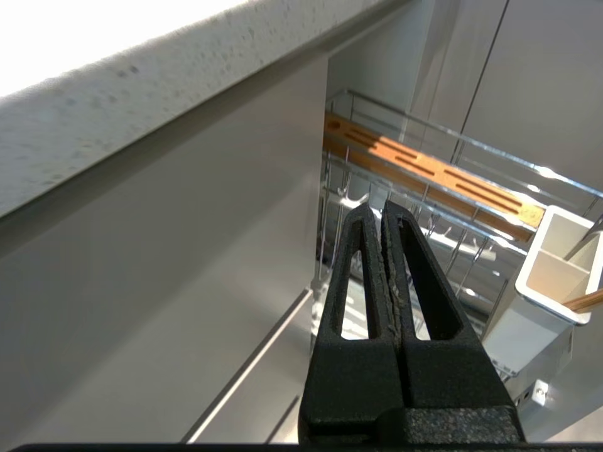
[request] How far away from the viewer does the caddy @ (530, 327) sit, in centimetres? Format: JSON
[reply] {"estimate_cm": 43.4}
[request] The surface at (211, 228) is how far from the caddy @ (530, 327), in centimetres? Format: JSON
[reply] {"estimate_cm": 36.9}
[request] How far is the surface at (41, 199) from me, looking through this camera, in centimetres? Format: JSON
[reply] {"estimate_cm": 18.7}
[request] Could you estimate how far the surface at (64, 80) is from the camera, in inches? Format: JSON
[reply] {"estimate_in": 6.1}
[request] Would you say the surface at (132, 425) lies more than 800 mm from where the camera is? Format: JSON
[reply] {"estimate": false}
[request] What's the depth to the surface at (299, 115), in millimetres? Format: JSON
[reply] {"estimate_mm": 342}
